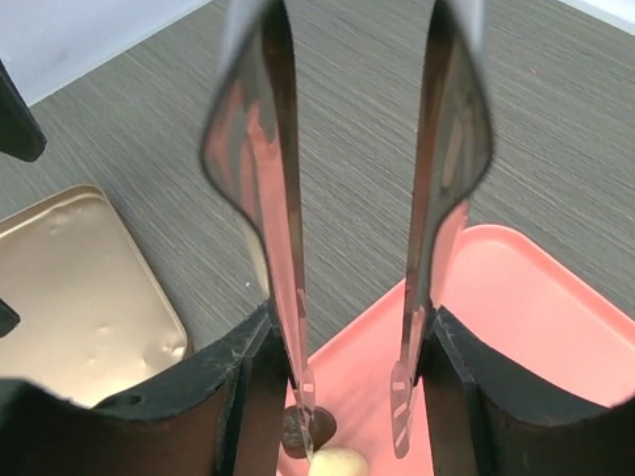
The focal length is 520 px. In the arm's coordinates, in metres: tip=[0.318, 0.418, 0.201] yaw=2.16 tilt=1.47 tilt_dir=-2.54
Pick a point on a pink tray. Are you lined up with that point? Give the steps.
Pink tray: at (522, 303)
Spot straight below the gripper: (375, 456)
Error right in the image ≈ 0.097 m
Error up in the image ≈ 0.095 m
Image right, in the arm's axes = (cos(yaw), sin(yaw)) = (cos(2.16), sin(2.16)) = (-0.556, 0.831)
Image up, in the arm's axes = (-sin(yaw), cos(yaw)) = (-0.831, -0.556)
Move = error right × image right + error up × image up = 0.097 × (-0.556, 0.831) + 0.095 × (-0.831, -0.556) = (-0.133, 0.028) m
Goal = tip + move = (0.318, 0.418) + (-0.133, 0.028) = (0.185, 0.446) m
Length of the move = √((-0.133)² + 0.028²) = 0.136 m
Lined up (within 0.02 m)? 0.136 ≥ 0.02, so no
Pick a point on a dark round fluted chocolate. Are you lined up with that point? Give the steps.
Dark round fluted chocolate: at (324, 425)
Spot straight below the gripper: (375, 456)
Error right in the image ≈ -0.030 m
Error up in the image ≈ 0.015 m
Image right, in the arm's axes = (cos(yaw), sin(yaw)) = (cos(2.16), sin(2.16)) = (-0.556, 0.831)
Image up, in the arm's axes = (-sin(yaw), cos(yaw)) = (-0.831, -0.556)
Move = error right × image right + error up × image up = -0.030 × (-0.556, 0.831) + 0.015 × (-0.831, -0.556) = (0.004, -0.033) m
Goal = tip + move = (0.318, 0.418) + (0.004, -0.033) = (0.322, 0.385) m
Length of the move = √(0.004² + (-0.033)²) = 0.033 m
Lined up (within 0.02 m)? 0.033 ≥ 0.02, so no
